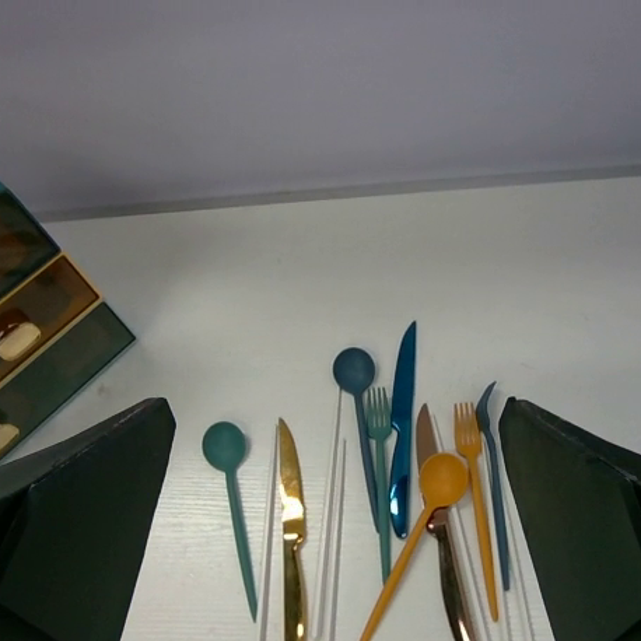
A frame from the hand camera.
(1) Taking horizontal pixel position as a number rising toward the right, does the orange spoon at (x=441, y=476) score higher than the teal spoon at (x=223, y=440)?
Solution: yes
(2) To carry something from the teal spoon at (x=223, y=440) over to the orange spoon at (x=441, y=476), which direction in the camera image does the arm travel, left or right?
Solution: right
